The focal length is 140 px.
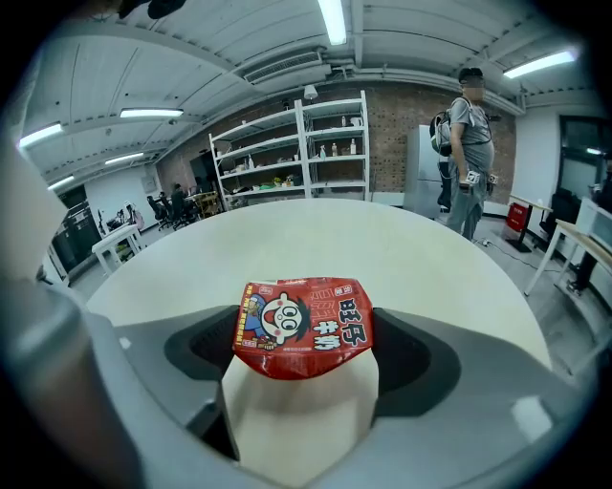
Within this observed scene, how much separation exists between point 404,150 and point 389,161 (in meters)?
0.353

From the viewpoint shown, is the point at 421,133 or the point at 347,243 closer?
the point at 347,243

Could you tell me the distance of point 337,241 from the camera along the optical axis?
30.1 cm

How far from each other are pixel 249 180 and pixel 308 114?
1945mm

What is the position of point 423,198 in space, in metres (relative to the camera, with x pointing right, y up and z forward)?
(1.867, 0.645, 1.918)

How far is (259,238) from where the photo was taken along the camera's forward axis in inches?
14.01

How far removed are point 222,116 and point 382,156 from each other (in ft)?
12.042

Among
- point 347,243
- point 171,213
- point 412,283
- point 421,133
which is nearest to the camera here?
point 412,283

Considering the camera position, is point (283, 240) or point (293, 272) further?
point (283, 240)

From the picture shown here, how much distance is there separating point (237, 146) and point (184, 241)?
11.391 ft

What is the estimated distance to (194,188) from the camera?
3.599 m

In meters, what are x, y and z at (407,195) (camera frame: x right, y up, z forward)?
(1.822, 0.776, 2.252)

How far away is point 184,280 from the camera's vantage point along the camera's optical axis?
229 mm

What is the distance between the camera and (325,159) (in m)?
2.043

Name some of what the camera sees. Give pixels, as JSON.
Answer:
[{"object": "carton", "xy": [304, 327]}, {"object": "person", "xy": [469, 143]}]

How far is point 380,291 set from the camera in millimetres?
172

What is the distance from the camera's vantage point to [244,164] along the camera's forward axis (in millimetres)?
2569

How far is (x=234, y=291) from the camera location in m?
0.200
